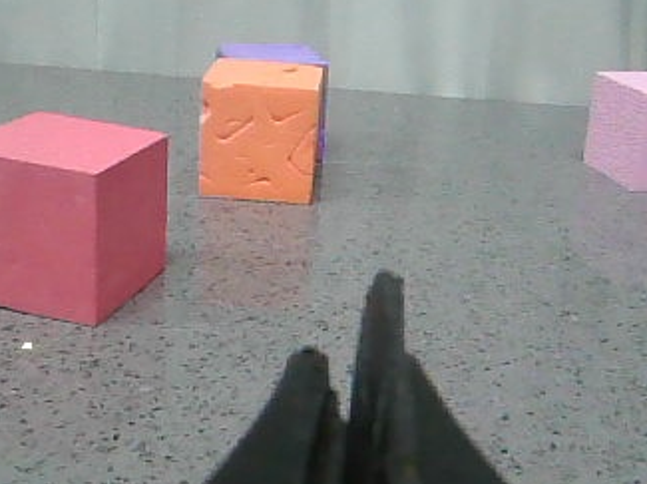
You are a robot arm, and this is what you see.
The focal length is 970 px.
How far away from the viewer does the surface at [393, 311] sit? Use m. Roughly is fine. About 0.13 meters from the camera.
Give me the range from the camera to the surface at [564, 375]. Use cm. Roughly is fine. The camera is 36 centimeters from the surface at [564, 375].
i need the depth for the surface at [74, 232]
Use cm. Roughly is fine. 36 centimeters from the camera.
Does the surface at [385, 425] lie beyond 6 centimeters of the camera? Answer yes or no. Yes.
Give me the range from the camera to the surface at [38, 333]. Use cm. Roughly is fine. 37 centimeters from the camera.
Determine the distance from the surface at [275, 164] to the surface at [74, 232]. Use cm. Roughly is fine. It comes to 17 centimeters.
